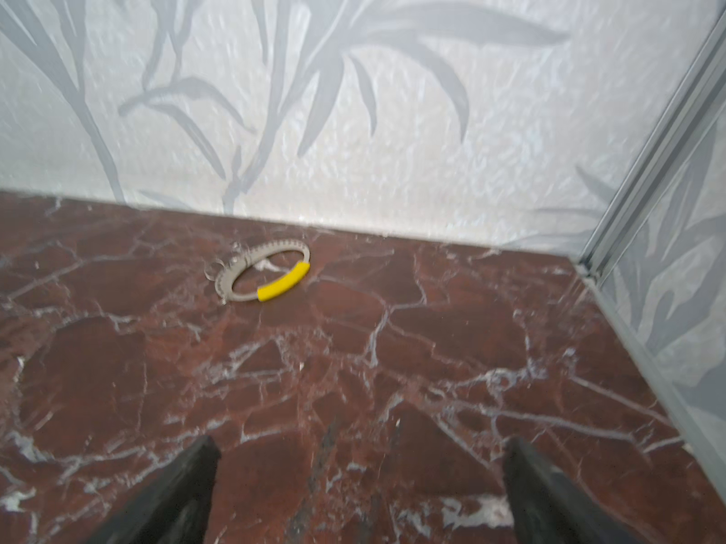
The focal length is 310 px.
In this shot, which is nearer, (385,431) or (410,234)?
(385,431)

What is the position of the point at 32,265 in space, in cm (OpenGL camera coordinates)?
(-42.2, 0.8, -38.2)

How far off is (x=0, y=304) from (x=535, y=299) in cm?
62.5

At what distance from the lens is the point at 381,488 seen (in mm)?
227

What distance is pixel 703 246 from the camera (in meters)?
0.352

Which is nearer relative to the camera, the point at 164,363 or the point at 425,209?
the point at 164,363

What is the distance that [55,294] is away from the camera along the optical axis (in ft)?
1.139

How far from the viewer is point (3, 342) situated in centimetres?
29.7

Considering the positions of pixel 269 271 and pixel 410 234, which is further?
pixel 410 234

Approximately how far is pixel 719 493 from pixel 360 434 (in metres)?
0.279

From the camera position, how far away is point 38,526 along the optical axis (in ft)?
0.641

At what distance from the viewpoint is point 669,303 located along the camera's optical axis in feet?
1.257

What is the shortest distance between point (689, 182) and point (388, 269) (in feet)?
1.207

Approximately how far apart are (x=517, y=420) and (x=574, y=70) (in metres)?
0.380

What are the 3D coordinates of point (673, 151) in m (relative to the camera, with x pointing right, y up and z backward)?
(0.377, 0.137, -0.382)

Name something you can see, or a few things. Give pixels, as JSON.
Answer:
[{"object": "ring", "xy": [282, 284]}]

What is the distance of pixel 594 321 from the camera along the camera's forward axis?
37.0 centimetres

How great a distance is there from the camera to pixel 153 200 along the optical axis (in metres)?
0.536
